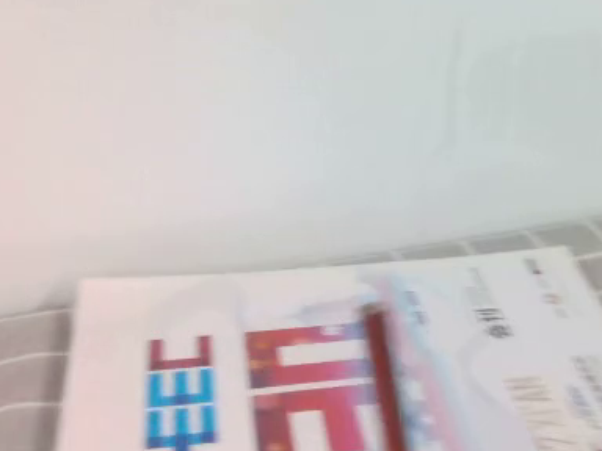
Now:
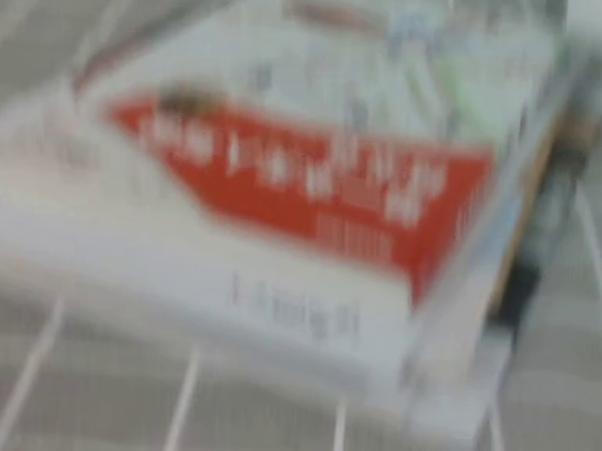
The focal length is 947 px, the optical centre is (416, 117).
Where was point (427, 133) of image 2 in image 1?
out of view
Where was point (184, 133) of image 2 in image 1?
out of view
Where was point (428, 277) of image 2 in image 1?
out of view
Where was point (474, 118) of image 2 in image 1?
out of view
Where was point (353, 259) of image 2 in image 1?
out of view
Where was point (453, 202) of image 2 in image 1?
out of view
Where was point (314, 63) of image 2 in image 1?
out of view
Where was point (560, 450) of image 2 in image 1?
out of view
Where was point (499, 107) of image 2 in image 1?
out of view
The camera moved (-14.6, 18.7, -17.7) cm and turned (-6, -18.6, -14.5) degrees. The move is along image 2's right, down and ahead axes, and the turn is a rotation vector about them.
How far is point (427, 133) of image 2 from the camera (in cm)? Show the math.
Same point in image 1: out of view, so can't triangulate
Estimated depth ~ 39.0 cm
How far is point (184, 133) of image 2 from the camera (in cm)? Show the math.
Same point in image 1: out of view, so can't triangulate
Estimated depth ~ 37.3 cm
